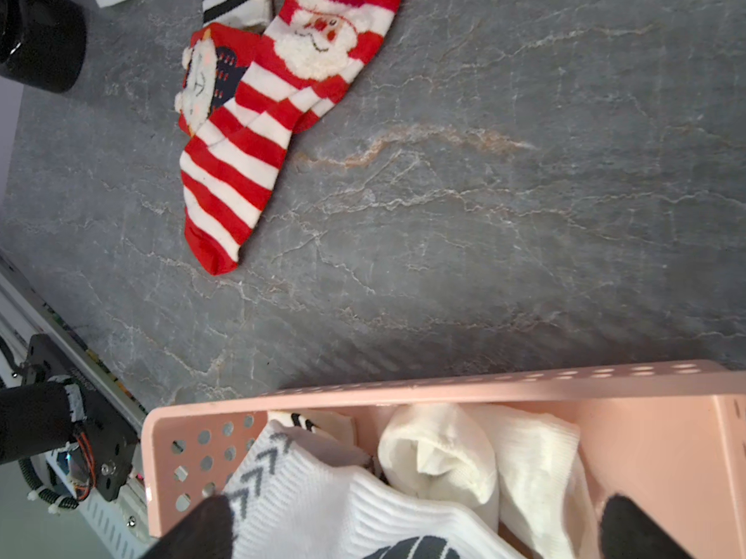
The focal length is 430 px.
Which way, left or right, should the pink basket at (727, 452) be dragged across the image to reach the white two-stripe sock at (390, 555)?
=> left
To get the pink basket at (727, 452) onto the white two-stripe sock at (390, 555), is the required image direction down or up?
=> down
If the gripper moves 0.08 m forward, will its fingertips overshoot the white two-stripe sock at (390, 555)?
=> yes
